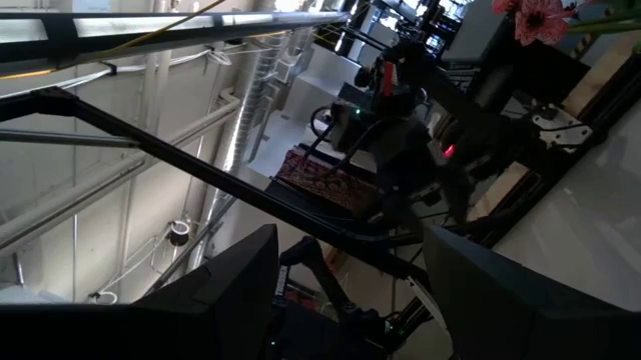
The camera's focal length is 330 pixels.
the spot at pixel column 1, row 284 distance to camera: 8 ft
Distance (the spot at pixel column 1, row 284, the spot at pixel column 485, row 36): 12 ft
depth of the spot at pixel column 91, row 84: 8 ft
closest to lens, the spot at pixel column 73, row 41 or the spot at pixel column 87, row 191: the spot at pixel column 73, row 41
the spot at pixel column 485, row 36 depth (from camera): 3 ft
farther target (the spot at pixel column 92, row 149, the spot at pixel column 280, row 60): the spot at pixel column 280, row 60
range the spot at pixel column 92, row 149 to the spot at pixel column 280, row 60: 11 ft
